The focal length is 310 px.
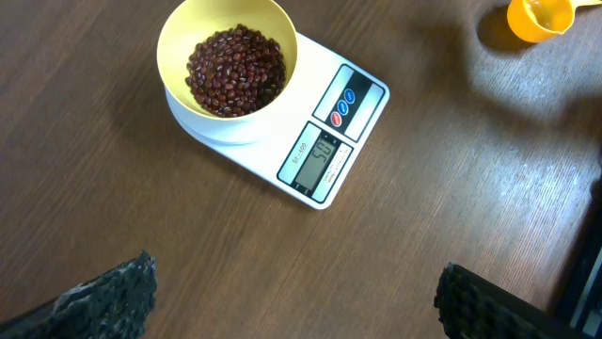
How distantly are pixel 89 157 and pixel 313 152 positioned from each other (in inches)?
9.54

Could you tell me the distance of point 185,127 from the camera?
0.314 metres

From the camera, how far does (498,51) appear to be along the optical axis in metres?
0.354

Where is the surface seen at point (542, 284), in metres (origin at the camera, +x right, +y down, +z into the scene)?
(0.254, 0.121, 0.319)

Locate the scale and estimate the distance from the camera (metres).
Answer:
(328, 141), 0.315 metres

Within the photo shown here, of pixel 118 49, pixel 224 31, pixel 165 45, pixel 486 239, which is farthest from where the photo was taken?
pixel 118 49

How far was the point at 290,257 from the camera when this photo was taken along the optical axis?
0.317 metres

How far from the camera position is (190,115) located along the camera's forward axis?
0.971 feet

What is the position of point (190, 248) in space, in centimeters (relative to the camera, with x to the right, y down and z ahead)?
(-11.5, 8.1, 31.7)

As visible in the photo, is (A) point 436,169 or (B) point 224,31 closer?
(B) point 224,31

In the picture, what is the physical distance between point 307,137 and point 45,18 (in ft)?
1.099

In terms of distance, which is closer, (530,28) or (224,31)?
(224,31)

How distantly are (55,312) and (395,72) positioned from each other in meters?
0.356

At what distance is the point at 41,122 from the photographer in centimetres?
33.2

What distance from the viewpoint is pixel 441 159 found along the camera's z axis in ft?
1.099

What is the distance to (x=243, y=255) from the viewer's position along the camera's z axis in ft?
1.038

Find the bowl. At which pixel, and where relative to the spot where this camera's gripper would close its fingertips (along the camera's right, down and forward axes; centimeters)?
[179, 34], offset (-10.9, -15.6, 17.8)

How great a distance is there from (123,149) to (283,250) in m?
0.205

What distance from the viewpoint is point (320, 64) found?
0.322m
